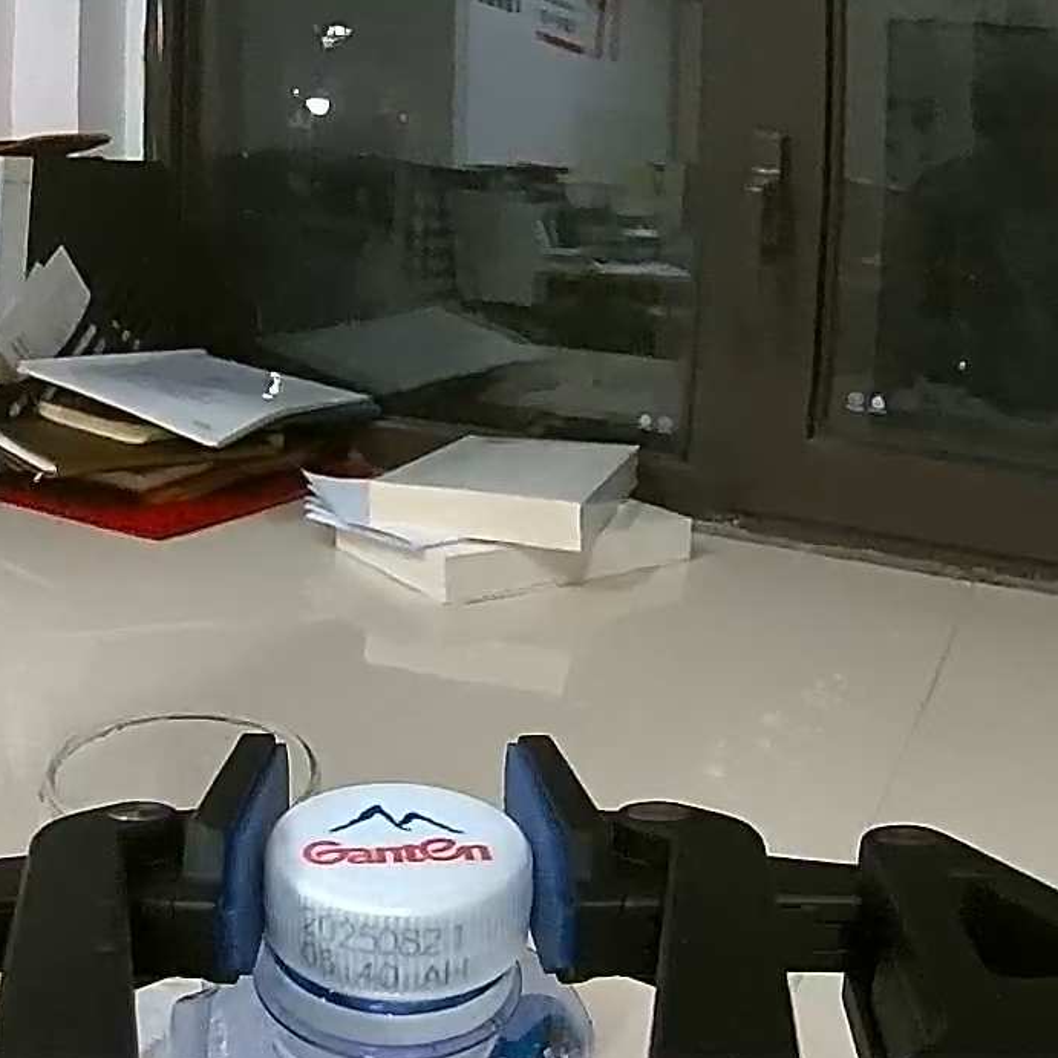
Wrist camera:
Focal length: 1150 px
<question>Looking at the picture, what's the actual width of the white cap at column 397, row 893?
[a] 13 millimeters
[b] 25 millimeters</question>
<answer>b</answer>
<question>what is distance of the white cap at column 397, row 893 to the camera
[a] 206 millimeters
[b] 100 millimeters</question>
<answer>b</answer>
